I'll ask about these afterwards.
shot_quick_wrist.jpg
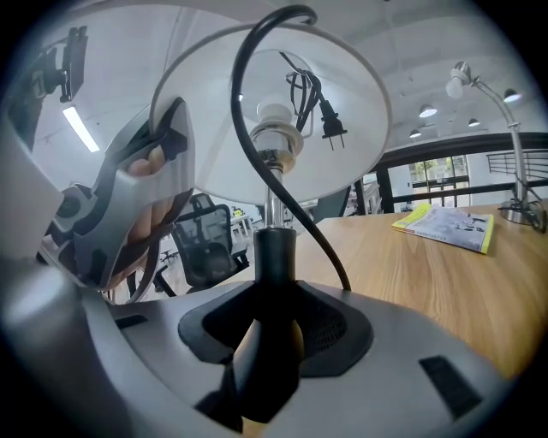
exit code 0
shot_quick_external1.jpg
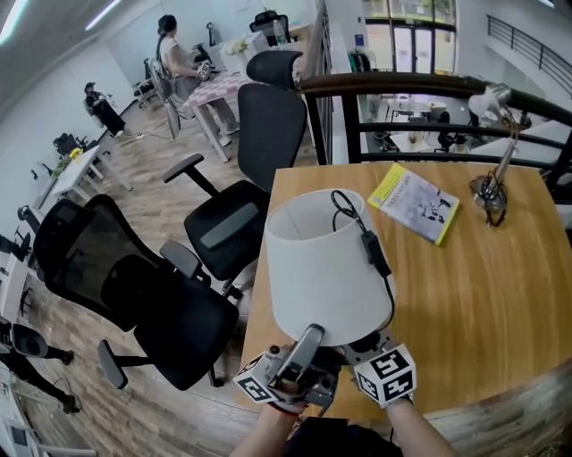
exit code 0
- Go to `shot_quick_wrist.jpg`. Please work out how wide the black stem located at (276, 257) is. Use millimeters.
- 31 mm
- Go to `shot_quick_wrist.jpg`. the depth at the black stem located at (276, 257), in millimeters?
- 95 mm
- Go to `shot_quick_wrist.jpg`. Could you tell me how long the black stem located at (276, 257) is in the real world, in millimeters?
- 46 mm
